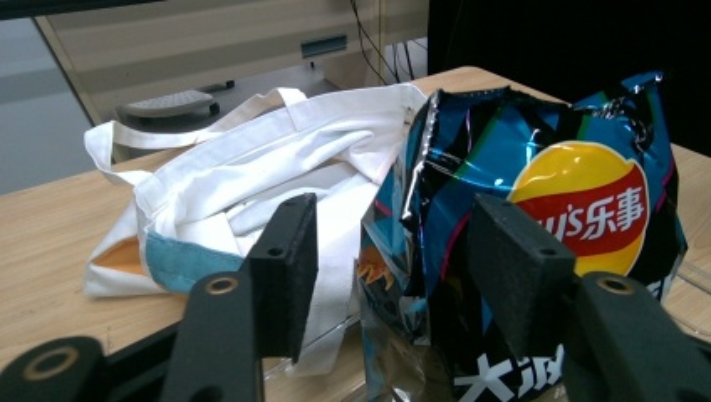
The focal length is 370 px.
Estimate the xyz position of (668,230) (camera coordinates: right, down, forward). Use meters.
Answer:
(0.105, 0.010, 0.121)

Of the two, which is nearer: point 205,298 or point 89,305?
point 205,298

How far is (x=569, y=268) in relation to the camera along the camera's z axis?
0.229ft

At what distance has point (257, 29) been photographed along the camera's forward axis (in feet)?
4.536

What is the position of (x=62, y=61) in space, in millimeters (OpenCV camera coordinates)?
(-923, -442, 1137)

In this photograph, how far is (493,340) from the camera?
4.07 inches

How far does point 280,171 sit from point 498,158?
0.974ft

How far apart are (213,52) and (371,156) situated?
120.3 cm

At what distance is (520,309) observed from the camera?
0.247 feet

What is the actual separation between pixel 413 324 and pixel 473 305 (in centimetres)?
1.9

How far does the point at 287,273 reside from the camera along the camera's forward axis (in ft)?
0.244

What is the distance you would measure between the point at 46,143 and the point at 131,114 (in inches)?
24.32

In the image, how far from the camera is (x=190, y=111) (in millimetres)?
1829

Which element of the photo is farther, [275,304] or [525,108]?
[525,108]

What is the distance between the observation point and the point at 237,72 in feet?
4.713

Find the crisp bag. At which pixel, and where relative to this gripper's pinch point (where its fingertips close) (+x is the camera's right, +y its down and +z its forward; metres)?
(537, 183), offset (0.042, -0.013, -0.011)

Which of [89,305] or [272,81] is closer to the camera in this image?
[89,305]

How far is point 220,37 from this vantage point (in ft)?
4.382
